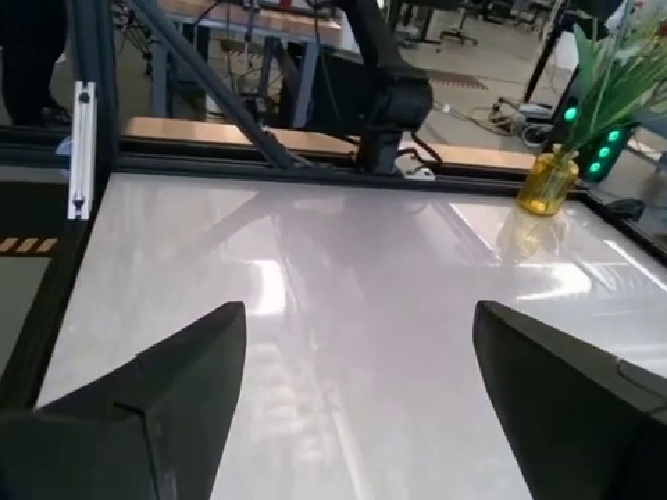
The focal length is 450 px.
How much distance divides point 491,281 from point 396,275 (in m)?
0.115

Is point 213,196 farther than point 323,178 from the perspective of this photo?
No

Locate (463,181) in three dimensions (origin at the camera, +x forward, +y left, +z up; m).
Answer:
(0.687, -0.195, 0.104)

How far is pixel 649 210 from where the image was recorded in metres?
3.071

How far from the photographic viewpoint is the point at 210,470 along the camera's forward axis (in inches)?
3.19

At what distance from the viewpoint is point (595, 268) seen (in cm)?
58.8

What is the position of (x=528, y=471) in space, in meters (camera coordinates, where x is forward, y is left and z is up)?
(0.087, -0.037, -0.042)

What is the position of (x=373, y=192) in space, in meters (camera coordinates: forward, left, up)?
(0.637, -0.055, 0.081)

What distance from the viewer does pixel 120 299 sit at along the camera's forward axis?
0.380 m

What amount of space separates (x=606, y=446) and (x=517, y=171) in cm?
74.7

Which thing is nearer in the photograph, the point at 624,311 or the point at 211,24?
the point at 624,311

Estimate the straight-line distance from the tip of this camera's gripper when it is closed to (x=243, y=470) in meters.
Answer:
0.223

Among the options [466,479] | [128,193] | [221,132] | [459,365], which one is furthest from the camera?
[221,132]

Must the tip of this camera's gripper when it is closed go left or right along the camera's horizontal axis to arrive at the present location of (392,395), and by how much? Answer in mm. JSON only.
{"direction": "right", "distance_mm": 40}

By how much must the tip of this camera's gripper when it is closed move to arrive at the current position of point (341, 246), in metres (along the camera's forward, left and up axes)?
(0.402, -0.001, 0.022)

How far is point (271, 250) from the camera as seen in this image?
480 mm

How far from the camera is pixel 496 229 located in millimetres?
621

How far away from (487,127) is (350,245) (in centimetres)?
370.4

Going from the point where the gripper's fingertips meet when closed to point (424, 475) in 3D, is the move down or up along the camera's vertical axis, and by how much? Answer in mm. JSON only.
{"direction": "down", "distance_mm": 136}

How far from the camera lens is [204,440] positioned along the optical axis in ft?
0.252

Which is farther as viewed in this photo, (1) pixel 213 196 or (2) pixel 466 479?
(1) pixel 213 196

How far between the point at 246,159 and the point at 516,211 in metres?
0.402

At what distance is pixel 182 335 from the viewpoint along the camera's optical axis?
84mm

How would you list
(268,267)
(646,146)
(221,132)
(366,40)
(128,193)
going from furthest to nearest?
1. (646,146)
2. (221,132)
3. (366,40)
4. (128,193)
5. (268,267)

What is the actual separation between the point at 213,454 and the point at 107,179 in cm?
52.6

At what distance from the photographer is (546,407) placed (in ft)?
0.262

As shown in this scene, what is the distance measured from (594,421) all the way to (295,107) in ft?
6.583
